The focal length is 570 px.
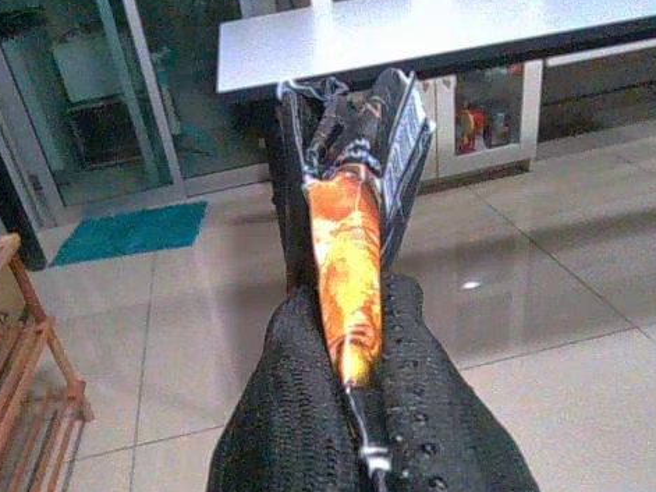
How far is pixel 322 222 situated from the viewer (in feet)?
0.285

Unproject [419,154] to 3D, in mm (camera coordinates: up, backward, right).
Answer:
(19, -119, 19)

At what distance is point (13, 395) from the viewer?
0.906 m

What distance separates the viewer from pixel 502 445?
0.064 meters

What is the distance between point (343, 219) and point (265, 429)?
0.117 feet

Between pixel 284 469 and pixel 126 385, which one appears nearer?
pixel 284 469

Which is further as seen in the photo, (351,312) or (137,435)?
(137,435)

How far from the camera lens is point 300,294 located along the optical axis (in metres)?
0.090

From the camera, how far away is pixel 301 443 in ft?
0.196

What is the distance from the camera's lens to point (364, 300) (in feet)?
0.248

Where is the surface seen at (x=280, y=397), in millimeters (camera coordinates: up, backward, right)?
(-18, -66, -6)

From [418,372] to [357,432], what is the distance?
0.037ft

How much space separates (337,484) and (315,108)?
80 millimetres

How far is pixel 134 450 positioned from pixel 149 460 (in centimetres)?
4.6

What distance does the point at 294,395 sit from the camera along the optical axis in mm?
65

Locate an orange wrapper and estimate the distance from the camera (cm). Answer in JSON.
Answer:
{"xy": [351, 264], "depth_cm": 8.0}

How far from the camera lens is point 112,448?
1080 millimetres

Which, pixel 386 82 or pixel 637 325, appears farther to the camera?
pixel 637 325
